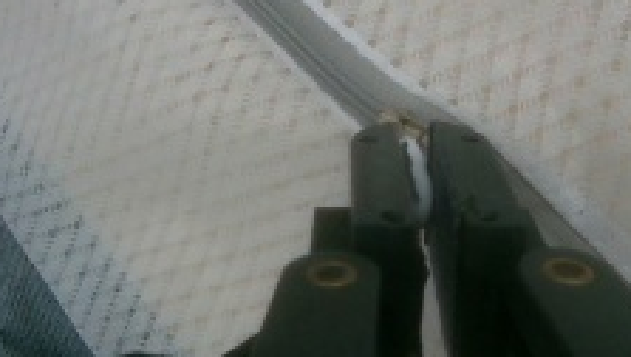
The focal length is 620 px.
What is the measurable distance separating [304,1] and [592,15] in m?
0.074

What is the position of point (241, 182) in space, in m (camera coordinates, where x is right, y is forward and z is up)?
(-0.018, 0.153, -0.001)

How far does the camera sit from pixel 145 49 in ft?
0.543

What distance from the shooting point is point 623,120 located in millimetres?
116

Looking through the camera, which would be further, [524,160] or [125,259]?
[125,259]

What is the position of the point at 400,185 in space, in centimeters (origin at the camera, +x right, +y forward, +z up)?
(1.2, 8.7, -0.1)

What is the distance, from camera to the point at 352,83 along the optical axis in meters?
0.152

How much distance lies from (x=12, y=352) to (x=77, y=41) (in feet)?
0.366

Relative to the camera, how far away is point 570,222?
121 mm

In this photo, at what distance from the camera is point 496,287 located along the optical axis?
0.251ft

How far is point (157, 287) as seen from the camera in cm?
15.4

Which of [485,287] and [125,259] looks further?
[125,259]

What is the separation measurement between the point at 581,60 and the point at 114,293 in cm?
12.2

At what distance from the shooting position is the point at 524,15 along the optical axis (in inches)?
5.21

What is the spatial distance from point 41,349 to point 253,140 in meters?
0.120

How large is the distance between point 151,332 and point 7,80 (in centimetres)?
8.3

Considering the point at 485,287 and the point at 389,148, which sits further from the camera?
the point at 389,148

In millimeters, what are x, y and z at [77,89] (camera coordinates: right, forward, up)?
(-64, 170, 24)

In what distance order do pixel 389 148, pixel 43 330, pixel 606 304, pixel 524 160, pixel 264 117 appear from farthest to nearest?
pixel 43 330
pixel 264 117
pixel 524 160
pixel 389 148
pixel 606 304

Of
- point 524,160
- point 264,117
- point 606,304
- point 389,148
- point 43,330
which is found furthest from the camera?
point 43,330

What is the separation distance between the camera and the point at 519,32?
13.3cm

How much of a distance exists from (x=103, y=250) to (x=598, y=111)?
0.122 meters

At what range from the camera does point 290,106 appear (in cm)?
15.3
